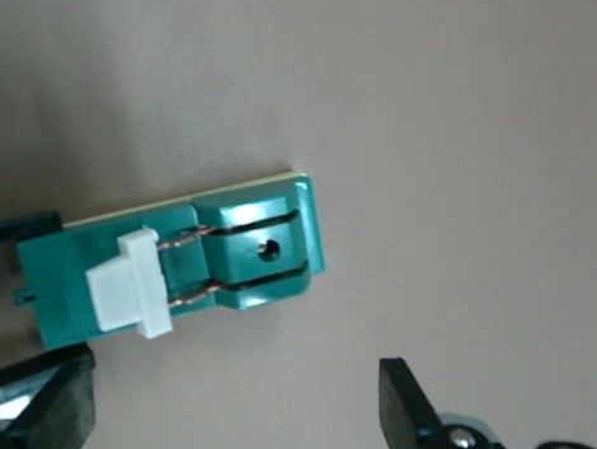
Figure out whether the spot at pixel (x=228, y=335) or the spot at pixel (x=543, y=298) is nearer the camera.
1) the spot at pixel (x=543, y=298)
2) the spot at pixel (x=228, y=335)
2) the spot at pixel (x=228, y=335)
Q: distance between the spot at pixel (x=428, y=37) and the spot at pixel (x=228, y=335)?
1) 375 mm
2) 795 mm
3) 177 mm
3) 177 mm
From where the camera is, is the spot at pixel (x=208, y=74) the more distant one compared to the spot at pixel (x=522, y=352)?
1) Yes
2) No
2) No
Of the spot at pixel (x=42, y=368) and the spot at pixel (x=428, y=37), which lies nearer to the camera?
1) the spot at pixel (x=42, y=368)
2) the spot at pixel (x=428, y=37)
1) the spot at pixel (x=42, y=368)
